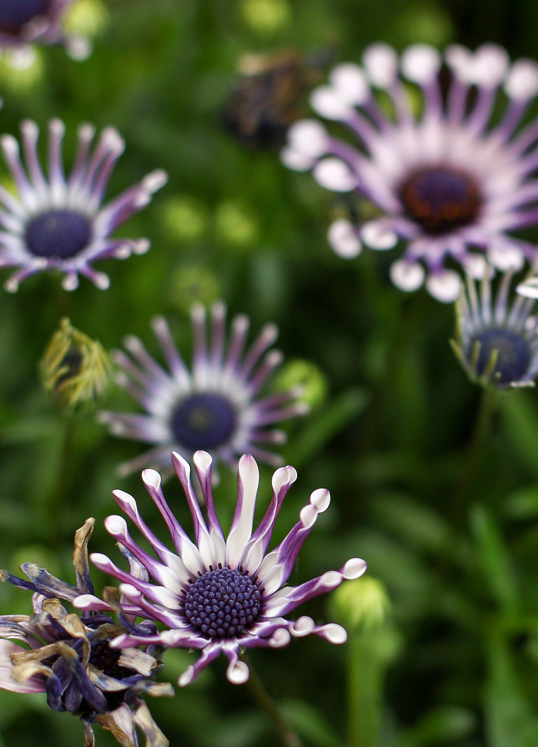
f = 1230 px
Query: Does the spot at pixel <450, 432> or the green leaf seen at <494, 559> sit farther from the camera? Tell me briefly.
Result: The spot at pixel <450, 432>, I'd say.
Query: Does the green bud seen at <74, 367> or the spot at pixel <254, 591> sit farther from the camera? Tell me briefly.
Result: The green bud seen at <74, 367>, I'd say.
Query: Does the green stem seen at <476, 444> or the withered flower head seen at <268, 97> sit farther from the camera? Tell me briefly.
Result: The withered flower head, I'd say.
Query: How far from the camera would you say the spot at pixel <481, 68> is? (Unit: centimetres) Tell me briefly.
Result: Around 30.7 cm.
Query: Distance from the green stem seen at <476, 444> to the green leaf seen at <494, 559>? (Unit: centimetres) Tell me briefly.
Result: ~2.8 cm
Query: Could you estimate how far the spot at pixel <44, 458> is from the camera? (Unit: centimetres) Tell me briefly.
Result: Looks like 30.9 cm.
